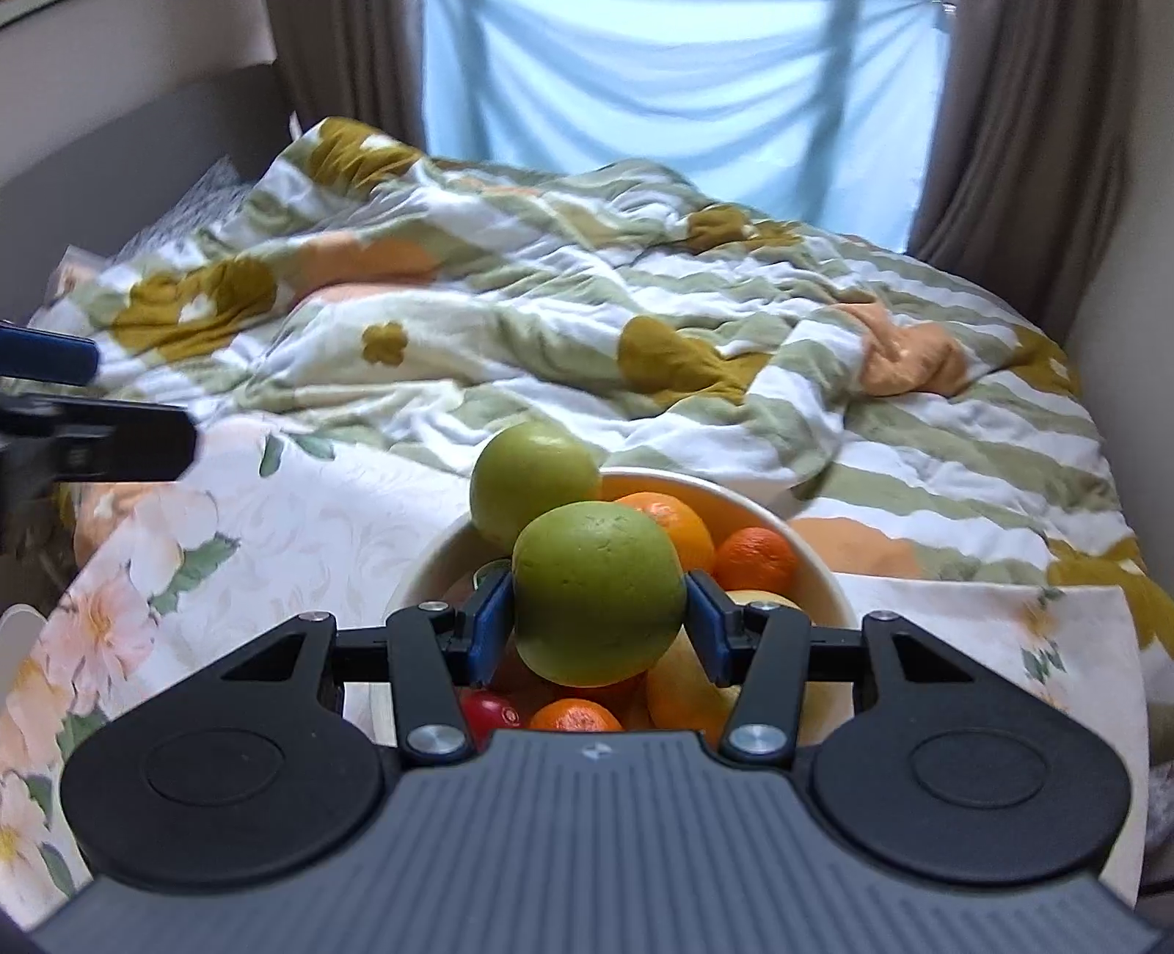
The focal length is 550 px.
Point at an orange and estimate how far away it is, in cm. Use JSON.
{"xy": [690, 525], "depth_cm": 22.0}
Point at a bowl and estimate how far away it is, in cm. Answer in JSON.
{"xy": [446, 568], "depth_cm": 22.8}
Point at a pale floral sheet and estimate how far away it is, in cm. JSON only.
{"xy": [279, 525], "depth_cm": 27.1}
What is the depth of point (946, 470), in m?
0.570
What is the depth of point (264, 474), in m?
0.297
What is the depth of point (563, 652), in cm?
12.2
